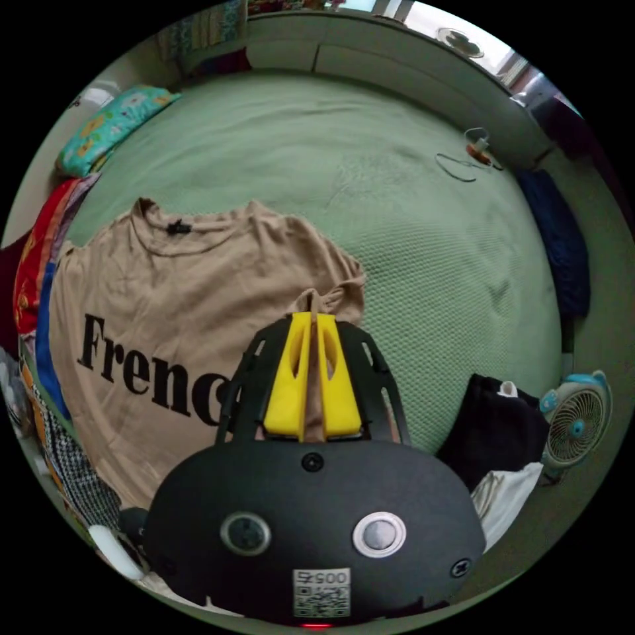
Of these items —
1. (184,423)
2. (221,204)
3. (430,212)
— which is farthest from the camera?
(430,212)

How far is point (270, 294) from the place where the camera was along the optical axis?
20.5cm

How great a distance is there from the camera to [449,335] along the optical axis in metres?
0.237

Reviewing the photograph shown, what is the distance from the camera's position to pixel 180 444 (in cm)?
17.9

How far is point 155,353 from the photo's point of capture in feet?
0.612

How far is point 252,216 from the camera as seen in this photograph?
0.214 m

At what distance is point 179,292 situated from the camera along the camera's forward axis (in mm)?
193

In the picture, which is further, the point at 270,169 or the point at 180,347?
the point at 270,169

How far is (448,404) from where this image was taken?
219 millimetres

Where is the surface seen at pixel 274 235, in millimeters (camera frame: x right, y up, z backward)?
(-57, 106, -211)

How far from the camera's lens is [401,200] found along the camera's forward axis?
27.2 cm

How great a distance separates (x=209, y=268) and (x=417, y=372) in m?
0.300

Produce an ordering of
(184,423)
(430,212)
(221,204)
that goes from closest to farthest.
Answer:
(184,423) → (221,204) → (430,212)

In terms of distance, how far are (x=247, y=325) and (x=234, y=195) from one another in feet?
0.682

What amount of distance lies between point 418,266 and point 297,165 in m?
0.268

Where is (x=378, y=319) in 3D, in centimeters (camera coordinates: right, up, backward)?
(7.4, 0.2, -22.9)

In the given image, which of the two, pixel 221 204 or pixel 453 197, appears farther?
pixel 453 197

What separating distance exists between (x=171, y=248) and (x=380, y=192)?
0.344m

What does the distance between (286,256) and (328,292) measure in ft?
0.222

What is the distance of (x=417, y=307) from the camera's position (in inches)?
9.36

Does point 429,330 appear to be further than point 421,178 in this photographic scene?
No

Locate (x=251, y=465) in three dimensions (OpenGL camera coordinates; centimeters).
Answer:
(-2.0, -4.2, -4.2)

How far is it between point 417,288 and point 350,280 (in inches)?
4.41
